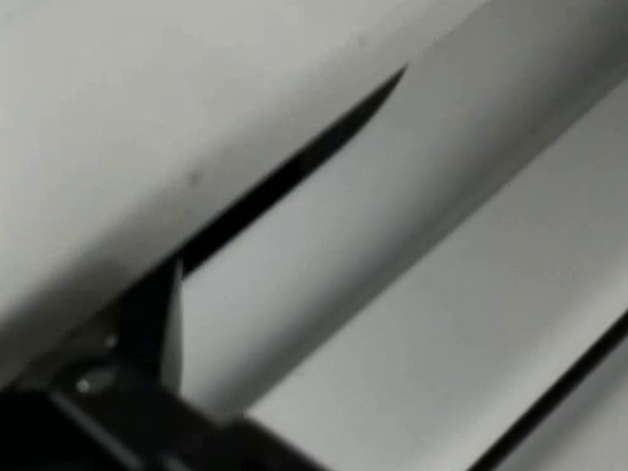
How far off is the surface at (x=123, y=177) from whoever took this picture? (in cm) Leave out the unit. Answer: 13.6
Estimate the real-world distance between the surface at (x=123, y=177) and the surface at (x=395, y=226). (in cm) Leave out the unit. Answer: 14.9
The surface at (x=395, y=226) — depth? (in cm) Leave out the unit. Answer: 27.6
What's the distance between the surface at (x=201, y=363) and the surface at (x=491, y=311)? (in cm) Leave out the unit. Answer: 8.2
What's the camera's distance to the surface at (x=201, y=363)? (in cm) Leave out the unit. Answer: 26.2
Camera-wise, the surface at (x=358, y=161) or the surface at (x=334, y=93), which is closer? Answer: surface at (x=334, y=93)
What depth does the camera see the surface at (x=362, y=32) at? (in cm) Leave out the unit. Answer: 15.0
